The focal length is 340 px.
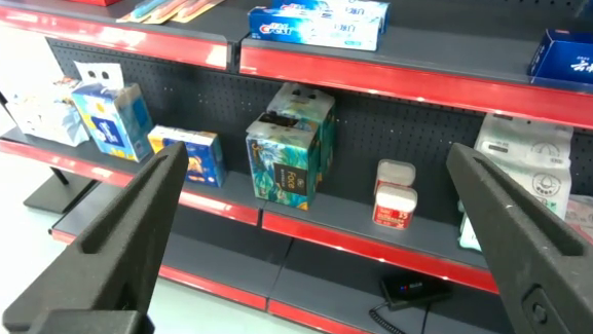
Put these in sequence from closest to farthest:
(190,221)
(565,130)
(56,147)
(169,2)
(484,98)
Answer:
1. (484,98)
2. (169,2)
3. (565,130)
4. (56,147)
5. (190,221)

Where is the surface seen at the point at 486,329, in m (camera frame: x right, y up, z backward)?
(0.521, -0.445, -0.916)

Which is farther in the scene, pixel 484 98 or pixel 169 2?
pixel 169 2

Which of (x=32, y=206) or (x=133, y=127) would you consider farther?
(x=32, y=206)

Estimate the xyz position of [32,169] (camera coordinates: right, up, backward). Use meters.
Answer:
(-1.116, -0.009, -1.406)

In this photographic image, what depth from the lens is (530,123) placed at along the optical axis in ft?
2.368

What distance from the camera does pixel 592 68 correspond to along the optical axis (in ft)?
1.285

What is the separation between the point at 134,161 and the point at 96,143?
0.151 metres

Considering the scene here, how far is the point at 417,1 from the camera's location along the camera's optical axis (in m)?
0.640

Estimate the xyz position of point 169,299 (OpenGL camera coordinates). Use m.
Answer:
(-0.391, -0.408, -1.024)

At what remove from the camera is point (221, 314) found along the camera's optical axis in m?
0.998

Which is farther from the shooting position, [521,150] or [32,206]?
[32,206]

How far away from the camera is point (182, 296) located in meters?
1.031

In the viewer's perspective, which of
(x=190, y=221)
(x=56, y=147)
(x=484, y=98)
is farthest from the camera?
(x=190, y=221)

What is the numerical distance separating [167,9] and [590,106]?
634 millimetres

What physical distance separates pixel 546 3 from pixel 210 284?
39.97 inches

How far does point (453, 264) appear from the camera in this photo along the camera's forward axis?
670mm

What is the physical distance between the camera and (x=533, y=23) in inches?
22.08

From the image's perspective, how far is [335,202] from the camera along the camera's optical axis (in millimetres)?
776

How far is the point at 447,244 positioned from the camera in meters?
0.701

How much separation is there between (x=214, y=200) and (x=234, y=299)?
369mm

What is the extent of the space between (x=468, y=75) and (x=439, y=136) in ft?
1.247

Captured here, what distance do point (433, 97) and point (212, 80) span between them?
2.053ft
